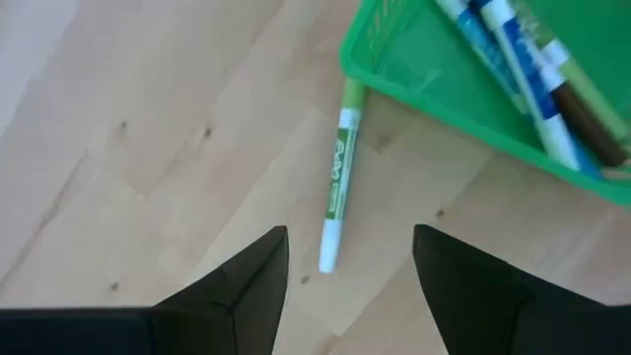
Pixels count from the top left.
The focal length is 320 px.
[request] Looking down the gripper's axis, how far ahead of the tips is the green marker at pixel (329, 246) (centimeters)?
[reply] About 5.3 cm.
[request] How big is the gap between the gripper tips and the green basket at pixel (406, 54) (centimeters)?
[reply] About 10.7 cm.
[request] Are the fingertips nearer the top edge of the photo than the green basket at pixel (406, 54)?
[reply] No.
